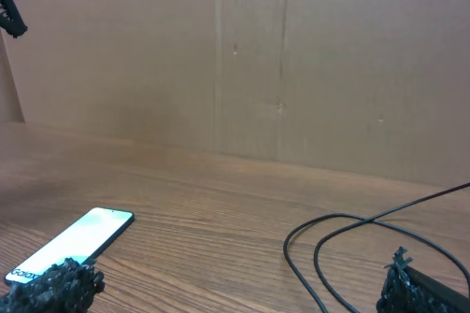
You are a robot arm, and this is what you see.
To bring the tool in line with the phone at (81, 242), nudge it left.
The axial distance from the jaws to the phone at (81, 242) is 24.8cm.
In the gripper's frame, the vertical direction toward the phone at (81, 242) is down.
